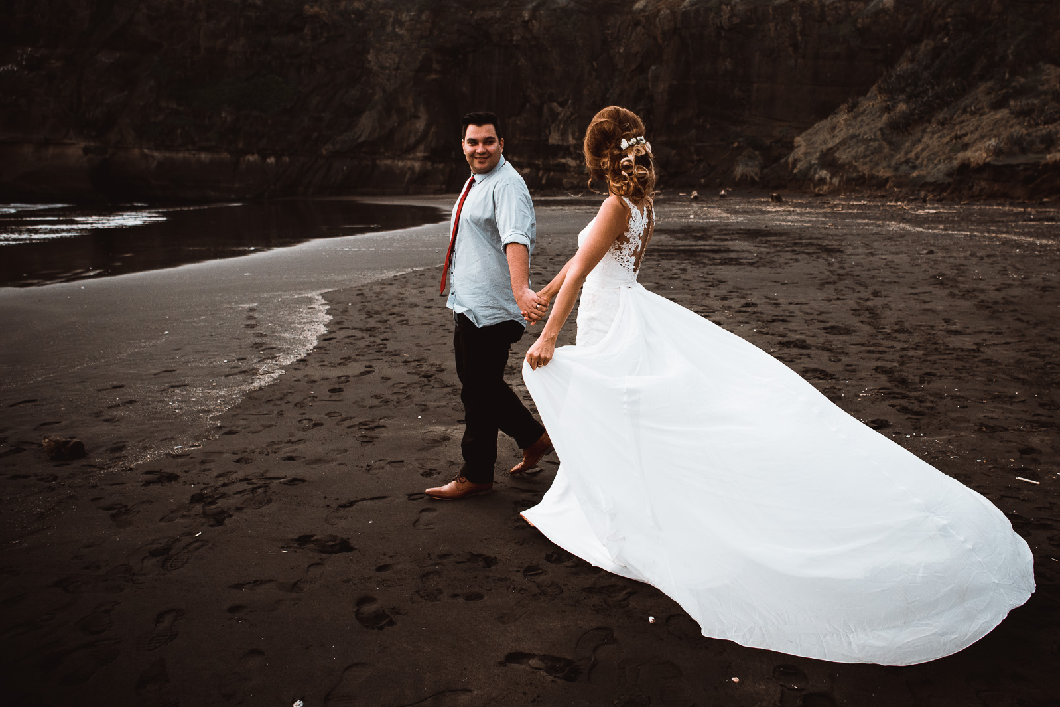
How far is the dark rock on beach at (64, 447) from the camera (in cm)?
408.2
